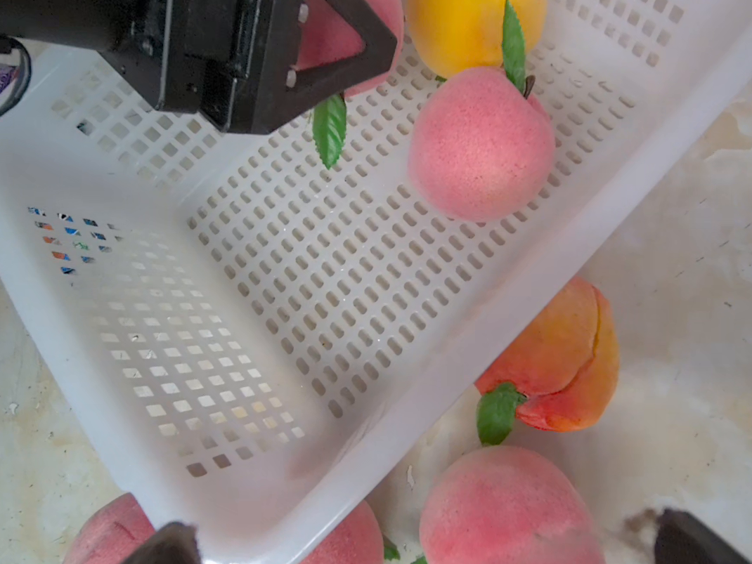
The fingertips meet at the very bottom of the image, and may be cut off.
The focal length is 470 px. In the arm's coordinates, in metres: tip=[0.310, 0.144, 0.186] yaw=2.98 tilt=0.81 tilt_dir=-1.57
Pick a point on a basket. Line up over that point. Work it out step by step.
Basket: pixel (8, 176)
Spot straight below the gripper: (472, 499)
Offset right in the image ≈ -0.227 m
Offset up in the image ≈ 0.137 m
Image right, in the arm's axes = (cos(yaw), sin(yaw)) = (cos(2.98), sin(2.98)) = (-0.987, 0.161)
Image up, in the arm's axes = (-sin(yaw), cos(yaw)) = (-0.161, -0.987)
Move = offset right · image right + offset up · image up = -0.227 · (-0.987, 0.161) + 0.137 · (-0.161, -0.987) = (0.202, -0.172) m
Target = tip + move = (0.310, 0.144) + (0.202, -0.172) = (0.512, -0.028) m
Distance to move = √(0.202² + (-0.172)²) = 0.265 m
Lined up before the move (within 0.02 m)? 0.265 ≥ 0.02, so no
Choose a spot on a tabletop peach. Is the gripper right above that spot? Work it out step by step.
Tabletop peach: pixel (511, 563)
Spot straight below the gripper: (472, 499)
Offset right in the image ≈ 0.015 m
Offset up in the image ≈ -0.021 m
Image right, in the arm's axes = (cos(yaw), sin(yaw)) = (cos(2.98), sin(2.98)) = (-0.987, 0.161)
Image up, in the arm's axes = (-sin(yaw), cos(yaw)) = (-0.161, -0.987)
Move = offset right · image right + offset up · image up = 0.015 · (-0.987, 0.161) + (-0.021) · (-0.161, -0.987) = (-0.011, 0.023) m
Target = tip + move = (0.310, 0.144) + (-0.011, 0.023) = (0.299, 0.167) m
Distance to move = √((-0.011)² + 0.023²) = 0.025 m
Lined up (within 0.02 m)? 0.025 ≥ 0.02, so no
